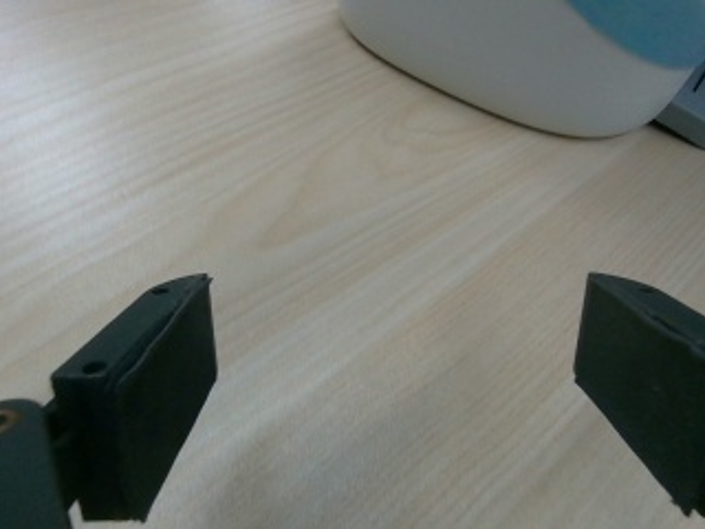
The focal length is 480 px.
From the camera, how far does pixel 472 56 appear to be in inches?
8.05

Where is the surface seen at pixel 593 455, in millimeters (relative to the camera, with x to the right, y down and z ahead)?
(68, 54, 133)

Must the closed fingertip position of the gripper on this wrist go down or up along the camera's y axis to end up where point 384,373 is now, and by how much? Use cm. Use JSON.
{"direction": "down", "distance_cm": 2.5}

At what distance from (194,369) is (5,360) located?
9.1 centimetres

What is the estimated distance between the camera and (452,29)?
20.3 centimetres

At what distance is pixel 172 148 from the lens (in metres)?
0.195

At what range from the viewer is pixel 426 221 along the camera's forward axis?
181mm

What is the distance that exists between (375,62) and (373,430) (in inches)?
7.27

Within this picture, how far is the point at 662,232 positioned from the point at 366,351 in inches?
5.12

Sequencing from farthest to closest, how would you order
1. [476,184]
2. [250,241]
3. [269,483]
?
1. [476,184]
2. [250,241]
3. [269,483]

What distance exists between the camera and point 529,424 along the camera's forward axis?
0.450 feet

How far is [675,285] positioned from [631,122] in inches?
3.03

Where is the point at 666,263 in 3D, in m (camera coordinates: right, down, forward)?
(0.118, 0.000, 0.177)

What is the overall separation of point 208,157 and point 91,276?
0.066 m

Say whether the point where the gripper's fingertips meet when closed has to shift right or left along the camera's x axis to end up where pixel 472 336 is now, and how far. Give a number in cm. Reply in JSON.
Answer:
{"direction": "right", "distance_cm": 2.7}

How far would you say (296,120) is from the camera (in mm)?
212

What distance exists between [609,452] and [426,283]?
7.4 cm

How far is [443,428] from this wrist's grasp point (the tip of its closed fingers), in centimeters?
4.7

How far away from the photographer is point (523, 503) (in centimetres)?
12.4

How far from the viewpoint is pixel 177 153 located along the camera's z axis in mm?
194

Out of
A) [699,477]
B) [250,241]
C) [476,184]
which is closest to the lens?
[699,477]

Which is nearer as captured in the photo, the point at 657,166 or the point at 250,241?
the point at 250,241

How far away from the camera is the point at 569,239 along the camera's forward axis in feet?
0.593

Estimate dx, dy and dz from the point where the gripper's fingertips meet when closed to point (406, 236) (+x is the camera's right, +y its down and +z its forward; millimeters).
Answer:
(9, -18, 63)

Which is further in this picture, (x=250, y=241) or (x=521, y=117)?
(x=521, y=117)

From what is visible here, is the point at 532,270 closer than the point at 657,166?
Yes

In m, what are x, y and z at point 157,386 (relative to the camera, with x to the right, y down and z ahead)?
(-0.029, 0.018, 0.072)
